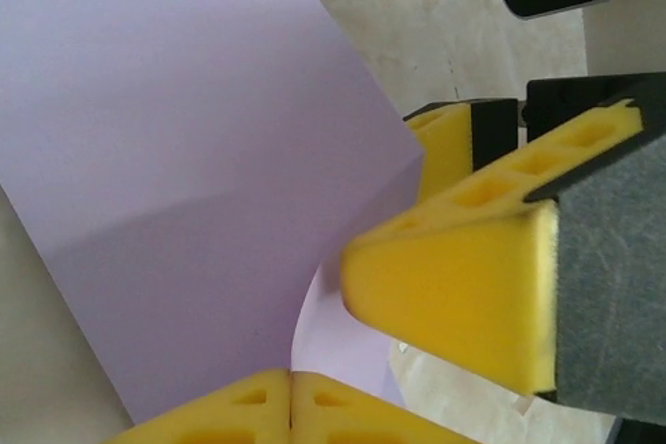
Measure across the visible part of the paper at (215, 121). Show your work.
Real span ≈ 10.4 cm
Endpoints: (26, 228), (350, 47)
Span in the image = √((350 - 26)² + (228 - 47)²) = 371 px
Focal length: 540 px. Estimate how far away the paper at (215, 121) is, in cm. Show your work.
Depth = focal length × real span / span in the image = 540 × 10.4 / 371 = 15.1 cm
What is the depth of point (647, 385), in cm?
9.3
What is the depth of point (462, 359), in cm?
9.4
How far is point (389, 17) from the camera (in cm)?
24.2
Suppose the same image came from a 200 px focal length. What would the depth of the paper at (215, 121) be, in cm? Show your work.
Depth = focal length × real span / span in the image = 200 × 10.4 / 371 = 5.6 cm
